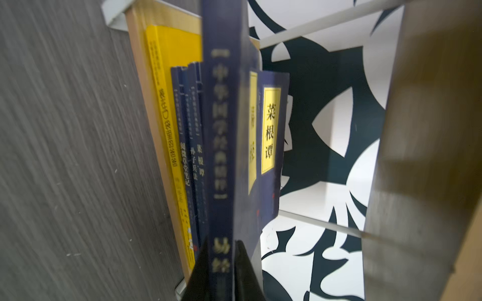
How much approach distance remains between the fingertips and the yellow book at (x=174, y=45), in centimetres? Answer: 8.3 centimetres more.
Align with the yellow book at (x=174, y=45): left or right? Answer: That's left.
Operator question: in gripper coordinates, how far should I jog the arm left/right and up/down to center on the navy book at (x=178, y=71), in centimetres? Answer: The alignment correction needed for the navy book at (x=178, y=71) in the gripper's own frame is 3.5 centimetres left and 8.1 centimetres up.
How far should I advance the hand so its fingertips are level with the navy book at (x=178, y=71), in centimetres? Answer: About 7.1 centimetres along the axis.
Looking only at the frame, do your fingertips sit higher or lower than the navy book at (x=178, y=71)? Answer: In the frame, the fingertips appear lower than the navy book at (x=178, y=71).
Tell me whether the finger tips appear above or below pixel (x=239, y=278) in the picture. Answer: In the picture, the finger tips are above pixel (x=239, y=278).
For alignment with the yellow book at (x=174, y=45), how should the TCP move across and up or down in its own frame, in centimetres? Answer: The sideways and vertical offset from the gripper's axis to the yellow book at (x=174, y=45) is 3.9 centimetres left and 9.7 centimetres up.
